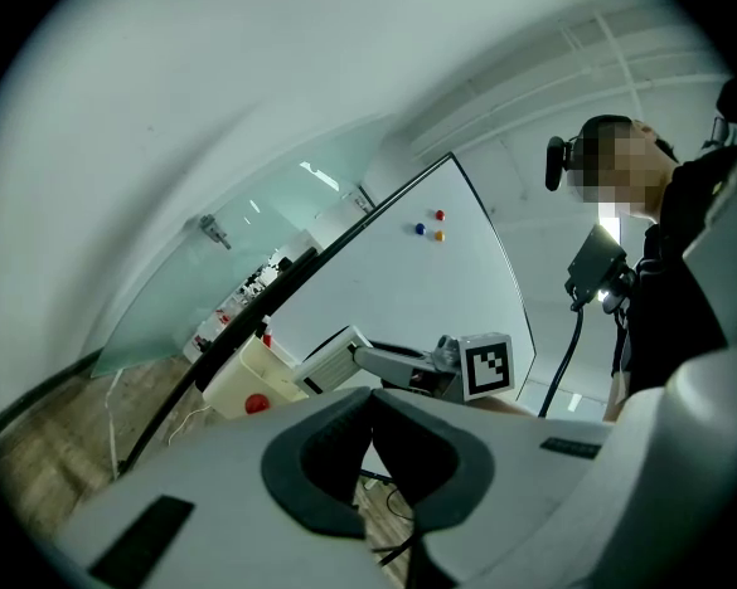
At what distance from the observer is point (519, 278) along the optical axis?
2712 millimetres

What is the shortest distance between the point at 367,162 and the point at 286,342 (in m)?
1.845

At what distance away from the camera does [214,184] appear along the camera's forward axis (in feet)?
1.810

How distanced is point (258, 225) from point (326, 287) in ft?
3.370

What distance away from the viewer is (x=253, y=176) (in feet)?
2.350

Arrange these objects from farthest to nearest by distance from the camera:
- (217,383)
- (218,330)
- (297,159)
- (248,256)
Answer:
(218,330) → (248,256) → (297,159) → (217,383)

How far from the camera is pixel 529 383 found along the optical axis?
232.5cm

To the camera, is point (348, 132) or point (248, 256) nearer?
point (348, 132)

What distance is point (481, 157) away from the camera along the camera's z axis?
70.55 inches

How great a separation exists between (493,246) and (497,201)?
2.223 m

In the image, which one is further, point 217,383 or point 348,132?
point 348,132

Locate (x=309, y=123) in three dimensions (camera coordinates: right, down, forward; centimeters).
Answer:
(-26.8, -76.6, 66.2)

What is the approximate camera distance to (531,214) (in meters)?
1.859

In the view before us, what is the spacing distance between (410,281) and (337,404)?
1.237 feet

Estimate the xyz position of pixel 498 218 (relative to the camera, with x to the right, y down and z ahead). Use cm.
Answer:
(182.6, -107.7, 226.2)

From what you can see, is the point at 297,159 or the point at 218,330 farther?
the point at 218,330

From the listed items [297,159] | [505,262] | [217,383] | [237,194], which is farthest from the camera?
[297,159]

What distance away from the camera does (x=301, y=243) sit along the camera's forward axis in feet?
8.067

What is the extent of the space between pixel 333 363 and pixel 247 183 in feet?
3.038

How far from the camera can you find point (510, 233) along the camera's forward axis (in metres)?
2.281

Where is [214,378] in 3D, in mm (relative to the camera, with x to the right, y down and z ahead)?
(-203, 111, 200)

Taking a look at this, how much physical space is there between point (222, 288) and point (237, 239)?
20.33 inches

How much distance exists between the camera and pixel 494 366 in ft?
0.574
